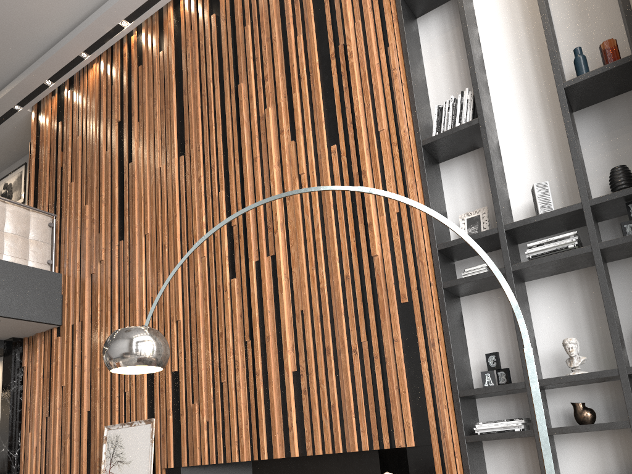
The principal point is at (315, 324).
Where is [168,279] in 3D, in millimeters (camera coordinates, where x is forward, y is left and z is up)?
(2760, 755, 233)

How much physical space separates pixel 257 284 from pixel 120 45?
378 cm

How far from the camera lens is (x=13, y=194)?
8.13 m

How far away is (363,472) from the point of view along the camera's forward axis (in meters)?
4.17

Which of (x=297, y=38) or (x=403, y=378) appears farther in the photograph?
(x=297, y=38)

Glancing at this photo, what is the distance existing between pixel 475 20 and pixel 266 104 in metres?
1.79

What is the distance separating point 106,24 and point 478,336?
5221 mm

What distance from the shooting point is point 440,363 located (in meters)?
3.53

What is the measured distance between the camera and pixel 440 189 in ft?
13.5

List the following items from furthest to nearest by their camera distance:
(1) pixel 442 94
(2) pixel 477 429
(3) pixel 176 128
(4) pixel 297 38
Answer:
(3) pixel 176 128 > (4) pixel 297 38 > (1) pixel 442 94 > (2) pixel 477 429

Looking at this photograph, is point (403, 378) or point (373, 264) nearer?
point (403, 378)

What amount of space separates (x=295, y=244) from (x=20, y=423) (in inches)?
163

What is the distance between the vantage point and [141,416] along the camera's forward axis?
5.03m

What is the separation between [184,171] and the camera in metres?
5.21

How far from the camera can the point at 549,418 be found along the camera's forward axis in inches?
138

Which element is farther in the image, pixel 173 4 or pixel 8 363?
pixel 8 363

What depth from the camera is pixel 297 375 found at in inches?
161

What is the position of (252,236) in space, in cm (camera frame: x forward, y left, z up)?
(456, 53, 75)

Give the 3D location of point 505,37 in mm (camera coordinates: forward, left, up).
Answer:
(4072, -1426, 2168)

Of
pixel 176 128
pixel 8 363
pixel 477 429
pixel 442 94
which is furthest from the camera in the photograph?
pixel 8 363

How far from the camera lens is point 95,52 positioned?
20.6 feet

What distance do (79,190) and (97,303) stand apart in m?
1.48

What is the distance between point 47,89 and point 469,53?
5.46m
